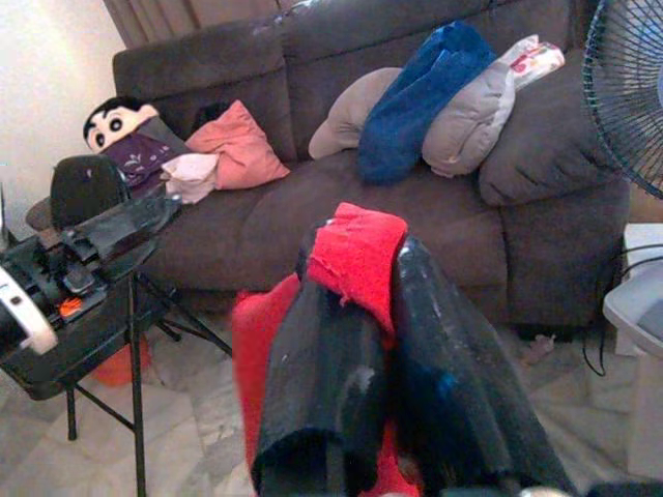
1. distance from camera to pixel (420, 261) in cm?
7.1 centimetres
2. Can you tell how far pixel (268, 364) is from the camera in cm?
6.1 centimetres
3. Tell me if pixel (29, 283) is beyond 13 centimetres from the camera. Return a boolean.
true
4. distance from camera to pixel (511, 50) in cm?
90.6 centimetres
5. I'd like the distance from the camera to pixel (111, 275). Use cm.
27.1 centimetres
6. Depth estimate for pixel (522, 116), please. Use cm.
79.6 centimetres
